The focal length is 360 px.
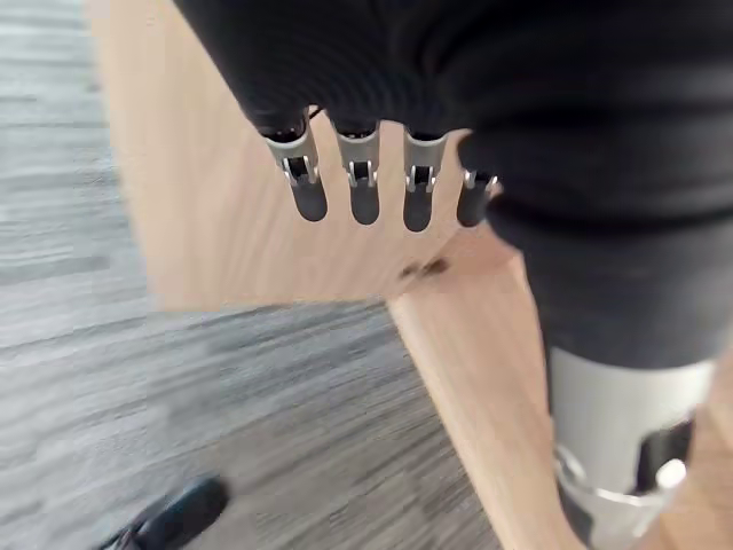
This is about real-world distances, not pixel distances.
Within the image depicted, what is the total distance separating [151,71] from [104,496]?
47.7cm

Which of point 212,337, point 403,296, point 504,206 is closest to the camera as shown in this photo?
point 504,206

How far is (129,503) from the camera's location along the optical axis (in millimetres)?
437

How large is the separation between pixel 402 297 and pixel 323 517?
374 millimetres

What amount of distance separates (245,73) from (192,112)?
186mm

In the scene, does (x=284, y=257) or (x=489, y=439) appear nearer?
(x=284, y=257)

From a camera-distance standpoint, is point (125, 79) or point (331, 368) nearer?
point (125, 79)

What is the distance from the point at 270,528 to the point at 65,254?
48.7 centimetres

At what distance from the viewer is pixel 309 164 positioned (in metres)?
0.14

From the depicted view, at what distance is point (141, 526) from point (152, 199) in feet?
1.28

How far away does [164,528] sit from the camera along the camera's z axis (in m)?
0.43

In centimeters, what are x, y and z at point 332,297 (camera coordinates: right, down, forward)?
(-7.5, 0.3, 63.3)

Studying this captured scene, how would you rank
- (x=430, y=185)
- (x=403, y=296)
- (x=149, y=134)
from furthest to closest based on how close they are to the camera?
(x=403, y=296)
(x=149, y=134)
(x=430, y=185)

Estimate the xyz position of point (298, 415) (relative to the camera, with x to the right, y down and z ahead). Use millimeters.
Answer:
(-117, 183, 550)

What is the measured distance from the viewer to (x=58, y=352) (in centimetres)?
47.4

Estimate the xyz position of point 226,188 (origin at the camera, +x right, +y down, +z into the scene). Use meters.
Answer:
(-0.123, -0.088, 0.297)

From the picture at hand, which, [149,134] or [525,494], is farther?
[525,494]

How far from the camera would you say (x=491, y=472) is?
581 millimetres

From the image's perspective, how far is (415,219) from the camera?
0.20 m

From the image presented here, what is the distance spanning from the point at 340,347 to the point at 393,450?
18.8 cm

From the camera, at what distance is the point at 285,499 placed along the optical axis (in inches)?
19.58

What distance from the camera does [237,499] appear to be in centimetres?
47.8

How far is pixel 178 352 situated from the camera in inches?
20.65
